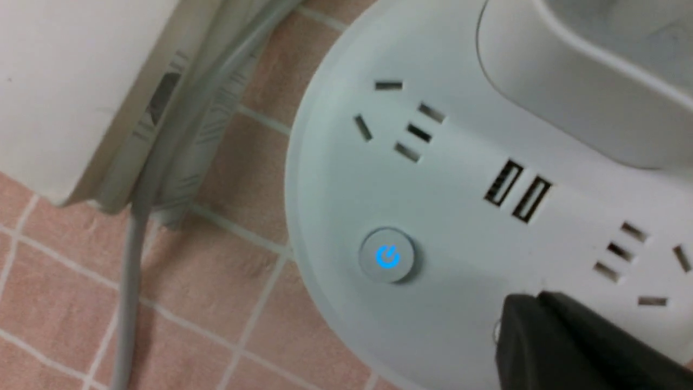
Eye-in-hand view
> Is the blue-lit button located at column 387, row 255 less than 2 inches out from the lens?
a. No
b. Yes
a.
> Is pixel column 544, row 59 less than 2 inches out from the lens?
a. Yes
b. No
b.
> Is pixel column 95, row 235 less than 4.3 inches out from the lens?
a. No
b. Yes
a.
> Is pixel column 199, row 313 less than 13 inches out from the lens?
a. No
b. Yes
b.
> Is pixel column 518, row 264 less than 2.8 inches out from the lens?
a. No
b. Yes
a.
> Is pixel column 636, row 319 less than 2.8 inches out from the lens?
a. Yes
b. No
b.
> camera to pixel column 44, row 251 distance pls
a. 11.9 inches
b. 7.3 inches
b.
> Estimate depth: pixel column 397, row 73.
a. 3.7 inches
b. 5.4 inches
b.
